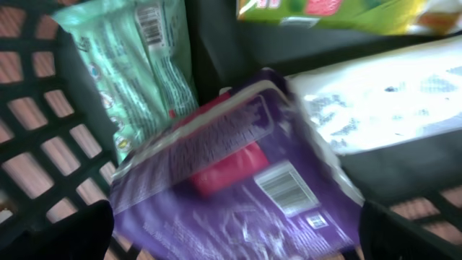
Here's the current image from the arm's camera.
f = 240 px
### With y measured upward from the image's bottom edge, which of the crinkled purple foil snack packet at (228, 192) or the pale mint-green packet at (128, 32) comes first when sorting by y ascending?
the crinkled purple foil snack packet

### Would sliding the pale mint-green packet at (128, 32) a little rightward in the image bring it nearer to the crinkled purple foil snack packet at (228, 192)?
yes

### If a person described the barcode at (279, 181) as being to the left of the pale mint-green packet at (128, 32) here, did they make an error?
yes

